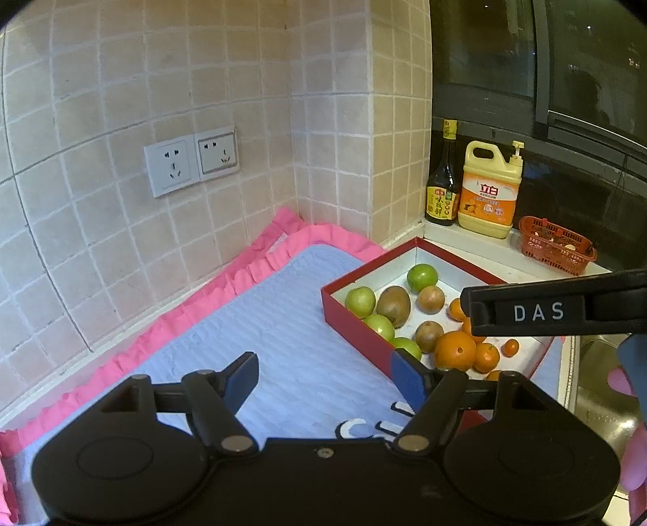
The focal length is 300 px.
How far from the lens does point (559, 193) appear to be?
533 millimetres

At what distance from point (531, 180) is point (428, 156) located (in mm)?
266

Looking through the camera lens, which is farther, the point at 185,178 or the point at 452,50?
the point at 452,50

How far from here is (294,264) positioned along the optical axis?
1.981 feet

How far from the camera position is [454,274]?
48.8 centimetres

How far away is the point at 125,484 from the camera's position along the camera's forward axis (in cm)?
4.0

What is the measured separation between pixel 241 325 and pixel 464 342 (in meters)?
0.340

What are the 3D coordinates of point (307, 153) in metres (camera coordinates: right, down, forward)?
(-0.032, -0.265, 0.585)

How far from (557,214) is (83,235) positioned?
37.81 inches

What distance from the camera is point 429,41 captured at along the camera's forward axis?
0.491m

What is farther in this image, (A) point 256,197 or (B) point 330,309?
(A) point 256,197

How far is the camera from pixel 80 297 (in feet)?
1.196

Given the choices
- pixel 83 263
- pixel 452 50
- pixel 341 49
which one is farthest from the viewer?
pixel 452 50

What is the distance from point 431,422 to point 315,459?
0.103 feet

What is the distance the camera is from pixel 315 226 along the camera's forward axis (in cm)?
62.2

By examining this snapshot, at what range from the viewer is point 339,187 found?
57.7cm

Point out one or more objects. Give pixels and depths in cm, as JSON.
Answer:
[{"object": "tiled wall", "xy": [170, 81], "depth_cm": 34.9}]

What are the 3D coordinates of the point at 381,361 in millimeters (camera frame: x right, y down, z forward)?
(77, 103, 387)
